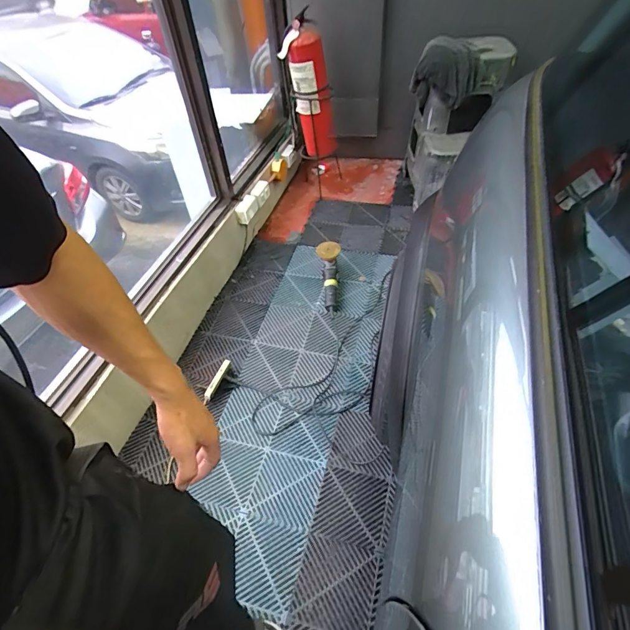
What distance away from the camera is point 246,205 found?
1.721 metres

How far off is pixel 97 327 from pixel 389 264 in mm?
1450

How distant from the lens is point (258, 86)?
6.778ft

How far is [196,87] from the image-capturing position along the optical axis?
54.55 inches

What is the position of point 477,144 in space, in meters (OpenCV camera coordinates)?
(0.495, -0.520, 1.205)

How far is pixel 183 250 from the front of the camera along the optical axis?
147.2cm

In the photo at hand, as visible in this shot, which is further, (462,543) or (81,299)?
(462,543)

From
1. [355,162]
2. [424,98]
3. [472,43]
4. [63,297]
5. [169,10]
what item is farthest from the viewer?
[355,162]

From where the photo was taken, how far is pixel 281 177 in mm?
2037

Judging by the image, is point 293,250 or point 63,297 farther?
point 293,250

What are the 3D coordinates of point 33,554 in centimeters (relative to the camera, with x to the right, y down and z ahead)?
(-19.8, 16.8, 27.7)

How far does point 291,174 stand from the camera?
7.694 feet

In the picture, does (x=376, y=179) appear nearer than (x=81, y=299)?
No

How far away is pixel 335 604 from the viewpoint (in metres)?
0.971

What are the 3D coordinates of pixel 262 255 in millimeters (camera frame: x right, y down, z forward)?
(-250, -282, 1874)

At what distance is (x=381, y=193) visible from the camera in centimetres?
216.6

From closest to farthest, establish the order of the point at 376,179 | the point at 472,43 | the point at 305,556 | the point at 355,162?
the point at 305,556, the point at 472,43, the point at 376,179, the point at 355,162

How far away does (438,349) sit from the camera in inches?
67.50

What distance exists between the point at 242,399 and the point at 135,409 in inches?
13.41

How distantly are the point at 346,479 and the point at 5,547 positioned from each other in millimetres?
1007

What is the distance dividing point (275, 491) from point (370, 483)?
0.280 m

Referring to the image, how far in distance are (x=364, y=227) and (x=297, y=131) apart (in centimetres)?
72.0

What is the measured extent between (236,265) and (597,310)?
1.406 meters
